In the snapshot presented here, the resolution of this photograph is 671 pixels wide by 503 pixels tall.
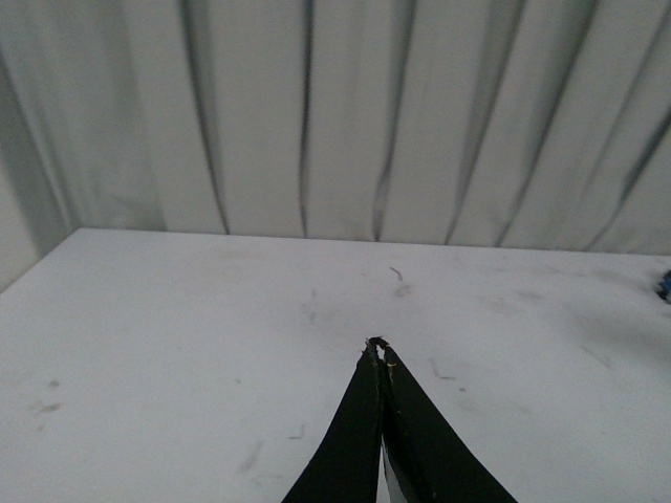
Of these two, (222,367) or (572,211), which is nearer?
(222,367)

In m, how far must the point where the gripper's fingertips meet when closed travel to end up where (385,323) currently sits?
0.415

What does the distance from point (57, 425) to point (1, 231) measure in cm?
30.1

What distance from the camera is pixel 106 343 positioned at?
46.5 centimetres

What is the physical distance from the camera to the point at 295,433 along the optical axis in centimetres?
37.6

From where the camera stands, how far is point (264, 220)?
645 mm

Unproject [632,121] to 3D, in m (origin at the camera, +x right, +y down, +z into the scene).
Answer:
(0.374, -0.172, 0.521)

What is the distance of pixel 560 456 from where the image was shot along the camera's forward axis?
36.8cm

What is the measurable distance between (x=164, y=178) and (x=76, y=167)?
0.134 metres

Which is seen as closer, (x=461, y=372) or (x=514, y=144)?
(x=461, y=372)

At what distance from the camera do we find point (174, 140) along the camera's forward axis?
557 millimetres

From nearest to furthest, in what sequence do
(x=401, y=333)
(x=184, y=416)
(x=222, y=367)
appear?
(x=184, y=416) < (x=222, y=367) < (x=401, y=333)

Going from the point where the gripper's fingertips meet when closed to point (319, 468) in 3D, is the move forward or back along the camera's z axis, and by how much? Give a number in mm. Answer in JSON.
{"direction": "back", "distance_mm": 39}

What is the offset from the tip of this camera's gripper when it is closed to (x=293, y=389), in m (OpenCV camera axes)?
(-0.052, 0.111, 0.317)

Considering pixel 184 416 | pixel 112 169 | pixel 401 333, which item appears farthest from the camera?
pixel 112 169

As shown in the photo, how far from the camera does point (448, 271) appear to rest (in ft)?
1.998

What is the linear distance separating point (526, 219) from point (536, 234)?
0.037 metres

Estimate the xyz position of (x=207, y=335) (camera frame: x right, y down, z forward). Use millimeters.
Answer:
(-148, 90, 481)

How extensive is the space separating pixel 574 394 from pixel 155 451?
0.408 m

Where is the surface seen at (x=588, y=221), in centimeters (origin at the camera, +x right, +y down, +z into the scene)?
(38.2, -5.4, 62.6)

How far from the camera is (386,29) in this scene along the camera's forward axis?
0.467 metres

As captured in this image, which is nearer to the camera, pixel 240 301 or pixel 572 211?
pixel 240 301

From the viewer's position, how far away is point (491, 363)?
0.461 metres

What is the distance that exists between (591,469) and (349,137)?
1.450 ft

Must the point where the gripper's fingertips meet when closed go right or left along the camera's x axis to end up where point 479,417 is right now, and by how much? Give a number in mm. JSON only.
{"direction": "right", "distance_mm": 129}

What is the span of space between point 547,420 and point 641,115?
15.62 inches

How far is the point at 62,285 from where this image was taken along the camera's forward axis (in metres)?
0.550
